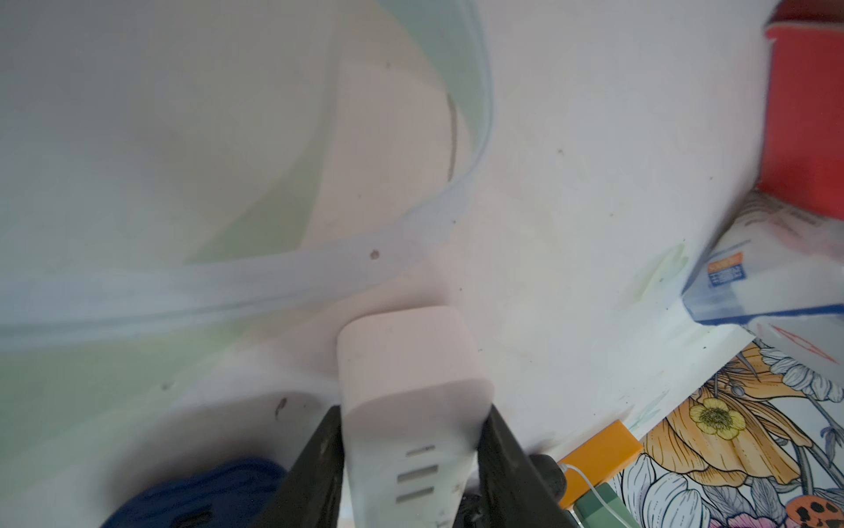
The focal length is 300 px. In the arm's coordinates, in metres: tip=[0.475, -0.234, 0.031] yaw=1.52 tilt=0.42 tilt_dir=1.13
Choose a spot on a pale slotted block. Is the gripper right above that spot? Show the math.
Pale slotted block: pixel (407, 361)
Going straight down, the gripper lands at: (413, 423)
Offset right in the picture ≈ -0.002 m
Offset up in the picture ≈ 0.033 m
Picture right, in the arm's axes = (cos(yaw), sin(yaw)) = (cos(1.52), sin(1.52)) = (0.051, 0.999)
Picture up, in the arm's axes = (-sin(yaw), cos(yaw)) = (-0.999, 0.051)
Move = offset right × picture right + offset up × picture up = -0.002 × (0.051, 0.999) + 0.033 × (-0.999, 0.051) = (-0.033, 0.000) m
Target = tip + move = (0.475, -0.234) + (-0.033, 0.000) = (0.442, -0.234) m
Distance to move = √((-0.033)² + 0.000²) = 0.033 m
Lined up (within 0.02 m)? 0.033 ≥ 0.02, so no
